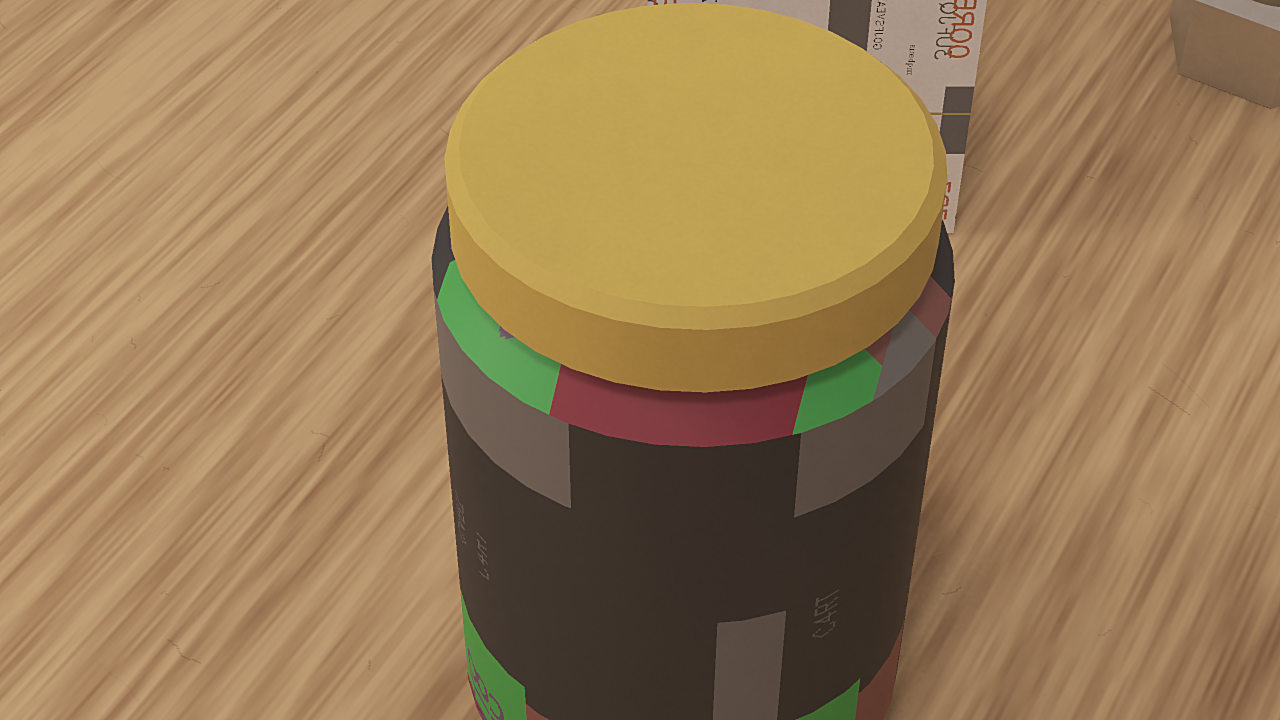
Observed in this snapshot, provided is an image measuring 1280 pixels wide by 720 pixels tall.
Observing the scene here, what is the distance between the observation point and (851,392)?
276 mm

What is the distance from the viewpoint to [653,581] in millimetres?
292

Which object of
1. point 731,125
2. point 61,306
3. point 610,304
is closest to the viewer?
point 610,304

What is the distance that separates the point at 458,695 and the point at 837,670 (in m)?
0.074

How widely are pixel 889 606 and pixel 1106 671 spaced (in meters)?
0.062

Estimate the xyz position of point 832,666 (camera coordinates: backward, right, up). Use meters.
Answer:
(-0.316, 0.029, -0.045)

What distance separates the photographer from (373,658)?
0.366 m

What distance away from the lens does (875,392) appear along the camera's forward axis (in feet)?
0.912

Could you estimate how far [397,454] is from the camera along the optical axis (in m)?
0.399

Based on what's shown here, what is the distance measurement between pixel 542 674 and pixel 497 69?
0.090 m

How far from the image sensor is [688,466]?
0.901 ft

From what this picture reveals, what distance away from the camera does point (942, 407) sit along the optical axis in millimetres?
408

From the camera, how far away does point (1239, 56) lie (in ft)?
1.539

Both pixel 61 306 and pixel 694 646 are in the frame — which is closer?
pixel 694 646

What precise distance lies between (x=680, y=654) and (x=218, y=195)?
192mm

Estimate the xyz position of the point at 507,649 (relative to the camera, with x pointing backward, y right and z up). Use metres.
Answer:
(-0.322, -0.020, -0.044)

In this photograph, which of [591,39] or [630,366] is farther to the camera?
[591,39]

